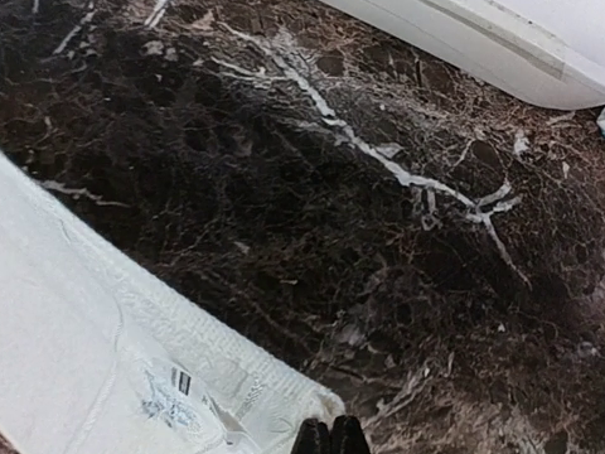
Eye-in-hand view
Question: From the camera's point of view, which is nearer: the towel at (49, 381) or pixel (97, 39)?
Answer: the towel at (49, 381)

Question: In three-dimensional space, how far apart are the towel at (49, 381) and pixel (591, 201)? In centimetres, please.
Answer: 28.4 centimetres

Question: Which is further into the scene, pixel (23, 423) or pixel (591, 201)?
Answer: pixel (591, 201)

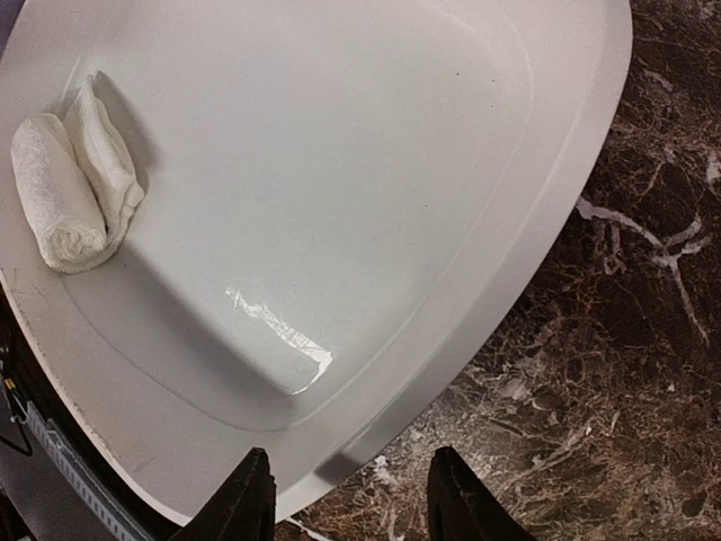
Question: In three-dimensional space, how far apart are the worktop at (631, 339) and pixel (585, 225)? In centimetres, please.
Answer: 5.4 centimetres

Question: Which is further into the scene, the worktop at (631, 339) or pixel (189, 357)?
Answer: pixel (189, 357)

